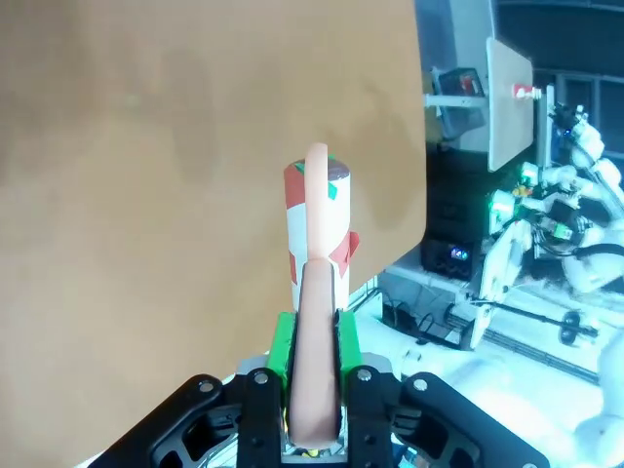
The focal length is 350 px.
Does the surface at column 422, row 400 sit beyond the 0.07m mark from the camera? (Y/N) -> Y.
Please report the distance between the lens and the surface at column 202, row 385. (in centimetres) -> Around 10.3cm.
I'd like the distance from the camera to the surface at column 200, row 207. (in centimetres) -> Around 38.6cm.
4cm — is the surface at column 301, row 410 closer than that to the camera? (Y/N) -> N.
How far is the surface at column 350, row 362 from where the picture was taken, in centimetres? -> Around 11.8cm.
